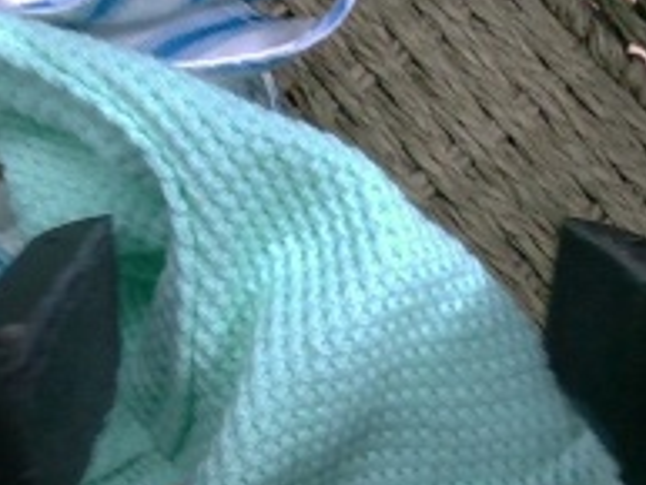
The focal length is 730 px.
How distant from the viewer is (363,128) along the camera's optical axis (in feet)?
0.480

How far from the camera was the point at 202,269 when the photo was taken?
9.7 centimetres

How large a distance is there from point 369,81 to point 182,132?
0.206ft

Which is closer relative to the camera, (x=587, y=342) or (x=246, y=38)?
(x=587, y=342)

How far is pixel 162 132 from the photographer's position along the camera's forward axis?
0.309ft

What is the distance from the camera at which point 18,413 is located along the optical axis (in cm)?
6.5

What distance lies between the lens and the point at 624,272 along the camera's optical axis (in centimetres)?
8.7

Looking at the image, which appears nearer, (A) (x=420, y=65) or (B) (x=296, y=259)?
(B) (x=296, y=259)

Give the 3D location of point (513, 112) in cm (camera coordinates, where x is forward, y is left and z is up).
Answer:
(14.8, -3.8, 2.6)

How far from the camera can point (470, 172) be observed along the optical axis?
0.146m

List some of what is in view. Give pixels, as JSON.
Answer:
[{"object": "mint cloth", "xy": [349, 369]}]

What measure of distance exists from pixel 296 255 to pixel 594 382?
0.132ft

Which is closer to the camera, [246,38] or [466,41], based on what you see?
[246,38]

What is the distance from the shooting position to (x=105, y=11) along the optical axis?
0.400 feet

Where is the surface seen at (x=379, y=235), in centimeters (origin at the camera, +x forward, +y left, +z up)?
(9.6, -0.7, 0.1)

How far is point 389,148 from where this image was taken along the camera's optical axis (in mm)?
146

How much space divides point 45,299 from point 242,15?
0.069 meters

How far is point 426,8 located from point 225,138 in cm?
7.4
